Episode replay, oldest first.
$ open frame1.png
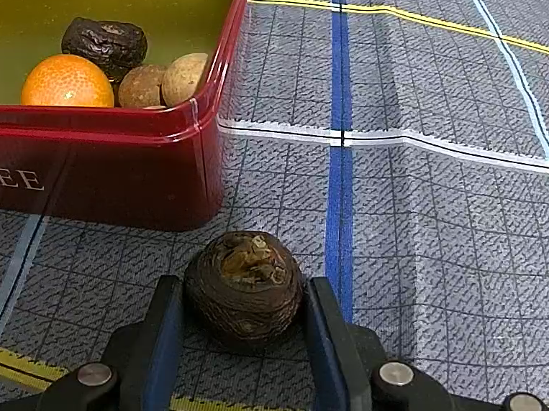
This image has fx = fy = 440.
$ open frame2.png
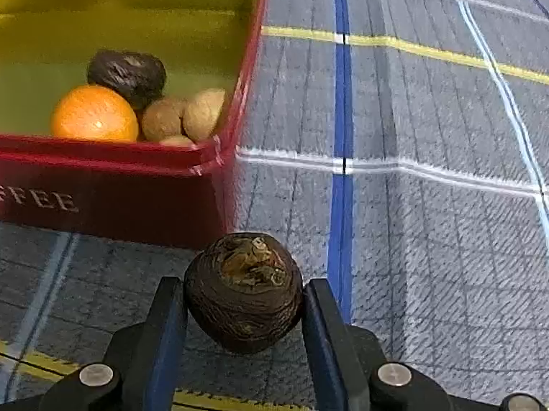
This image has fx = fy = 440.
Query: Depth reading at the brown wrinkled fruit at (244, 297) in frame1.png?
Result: roughly 4.3 inches
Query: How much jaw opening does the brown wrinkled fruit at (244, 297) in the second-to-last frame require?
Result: roughly 1.2 inches
